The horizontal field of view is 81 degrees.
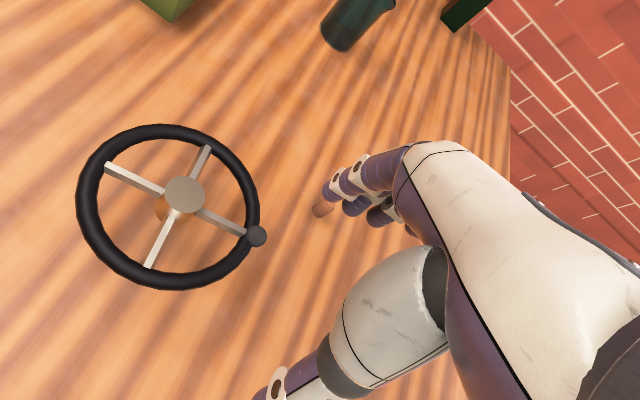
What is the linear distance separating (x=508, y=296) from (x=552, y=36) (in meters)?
1.43

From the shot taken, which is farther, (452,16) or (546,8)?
(546,8)

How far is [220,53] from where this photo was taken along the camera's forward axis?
551mm

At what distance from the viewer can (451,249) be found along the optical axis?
9.3 centimetres

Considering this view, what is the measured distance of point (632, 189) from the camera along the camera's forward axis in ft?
5.04

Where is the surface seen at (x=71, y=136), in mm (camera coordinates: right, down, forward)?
(-263, -67, 396)

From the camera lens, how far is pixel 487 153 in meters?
0.91

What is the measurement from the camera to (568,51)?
121.0 cm

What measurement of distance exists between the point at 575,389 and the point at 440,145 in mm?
86

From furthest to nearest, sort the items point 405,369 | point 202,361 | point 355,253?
point 355,253 → point 202,361 → point 405,369

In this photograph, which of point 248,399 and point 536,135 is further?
point 536,135

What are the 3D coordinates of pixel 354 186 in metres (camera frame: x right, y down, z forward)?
(0.017, -0.007, 0.189)

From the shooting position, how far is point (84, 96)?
418 millimetres

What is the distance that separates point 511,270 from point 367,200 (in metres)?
0.14

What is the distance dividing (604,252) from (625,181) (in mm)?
1865

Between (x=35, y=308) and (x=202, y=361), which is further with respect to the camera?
(x=202, y=361)

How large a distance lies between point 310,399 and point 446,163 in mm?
90

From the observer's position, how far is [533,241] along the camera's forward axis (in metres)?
0.08

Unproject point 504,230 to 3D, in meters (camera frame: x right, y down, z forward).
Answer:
(0.042, 0.007, 0.085)

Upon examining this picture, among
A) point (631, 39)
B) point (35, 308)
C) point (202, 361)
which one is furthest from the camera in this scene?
point (631, 39)

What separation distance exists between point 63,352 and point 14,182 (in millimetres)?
165

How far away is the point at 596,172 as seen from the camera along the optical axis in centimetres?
152.7

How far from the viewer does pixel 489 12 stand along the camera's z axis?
1.19 m
